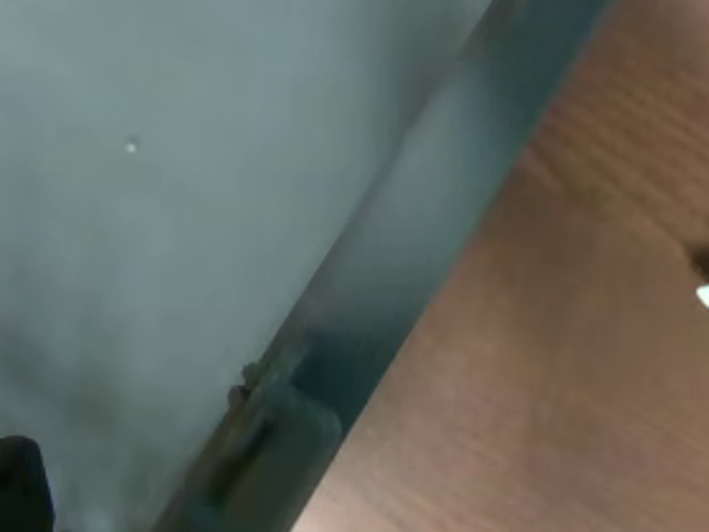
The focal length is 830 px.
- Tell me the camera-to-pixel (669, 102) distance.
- Looks like 41.6 centimeters.
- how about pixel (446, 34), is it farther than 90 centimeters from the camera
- No
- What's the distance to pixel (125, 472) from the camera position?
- The depth is 37.1 centimeters.
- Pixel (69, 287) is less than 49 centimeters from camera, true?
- Yes
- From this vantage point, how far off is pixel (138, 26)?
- Roughly 40.0 centimeters.
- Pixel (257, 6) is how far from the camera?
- Somewhere near 40.1 centimeters.
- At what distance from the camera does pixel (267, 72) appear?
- Depth: 39.6 centimeters.
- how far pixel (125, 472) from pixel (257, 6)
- Somewhere around 22.3 centimeters.
